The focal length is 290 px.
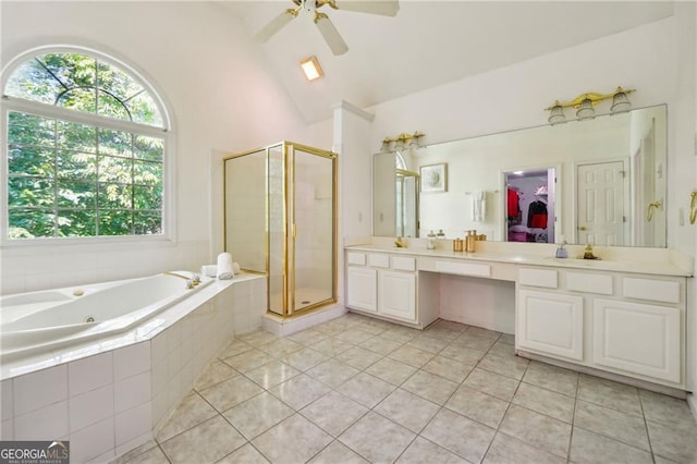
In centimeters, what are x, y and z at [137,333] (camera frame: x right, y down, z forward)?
(-116, 56, 158)

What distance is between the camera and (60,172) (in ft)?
8.16

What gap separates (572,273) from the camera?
84.2 inches

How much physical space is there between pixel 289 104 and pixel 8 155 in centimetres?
304

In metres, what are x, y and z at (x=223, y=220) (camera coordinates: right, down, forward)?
(-1.54, -0.14, 3.54)

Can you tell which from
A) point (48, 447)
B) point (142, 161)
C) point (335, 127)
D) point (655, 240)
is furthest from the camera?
point (335, 127)

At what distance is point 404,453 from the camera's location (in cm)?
140

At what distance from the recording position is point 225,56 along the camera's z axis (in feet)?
11.7

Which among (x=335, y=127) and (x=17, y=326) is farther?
(x=335, y=127)

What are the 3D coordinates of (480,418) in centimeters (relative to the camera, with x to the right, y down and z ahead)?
(76, 108, 166)

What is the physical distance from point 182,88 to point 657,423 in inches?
186

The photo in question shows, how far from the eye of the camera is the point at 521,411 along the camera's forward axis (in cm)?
173

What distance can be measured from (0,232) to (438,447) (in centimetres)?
339

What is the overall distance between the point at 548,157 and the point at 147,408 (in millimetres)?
3543

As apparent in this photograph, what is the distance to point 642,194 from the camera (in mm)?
2283

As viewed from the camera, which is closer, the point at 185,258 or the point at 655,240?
the point at 655,240

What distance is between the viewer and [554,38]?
2.57m

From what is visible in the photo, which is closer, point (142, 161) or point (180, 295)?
point (180, 295)

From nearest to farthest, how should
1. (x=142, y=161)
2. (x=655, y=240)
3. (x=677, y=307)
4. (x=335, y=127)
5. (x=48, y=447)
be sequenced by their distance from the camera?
(x=48, y=447)
(x=677, y=307)
(x=655, y=240)
(x=142, y=161)
(x=335, y=127)

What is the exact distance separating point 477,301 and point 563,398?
131 cm

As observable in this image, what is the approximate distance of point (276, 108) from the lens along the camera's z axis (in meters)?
4.16

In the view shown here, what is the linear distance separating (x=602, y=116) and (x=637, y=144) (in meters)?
0.35

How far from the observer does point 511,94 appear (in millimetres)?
2881
